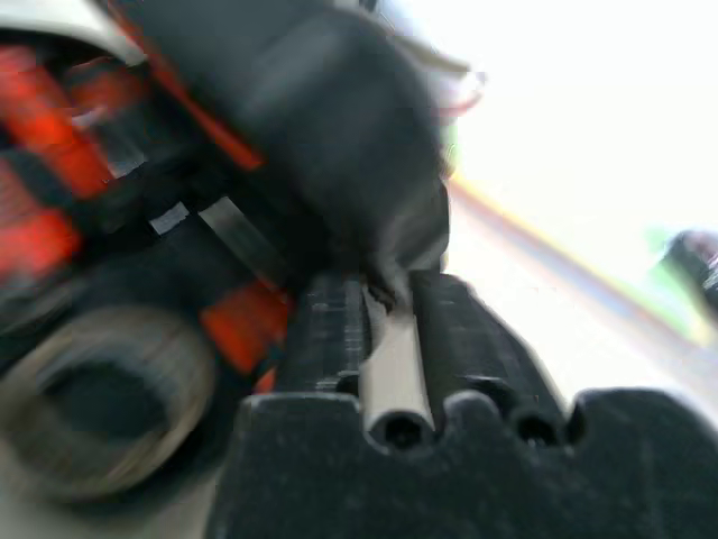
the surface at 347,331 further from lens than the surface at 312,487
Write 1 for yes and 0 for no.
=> 1
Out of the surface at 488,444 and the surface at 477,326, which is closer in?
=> Closer: the surface at 488,444
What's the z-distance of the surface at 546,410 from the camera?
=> Roughly 6.4 centimetres from the viewpoint.
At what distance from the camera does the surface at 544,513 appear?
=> I'd say 4.6 centimetres.
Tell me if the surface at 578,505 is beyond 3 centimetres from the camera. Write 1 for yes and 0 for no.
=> 1
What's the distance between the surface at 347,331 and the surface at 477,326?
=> It comes to 2.3 centimetres.
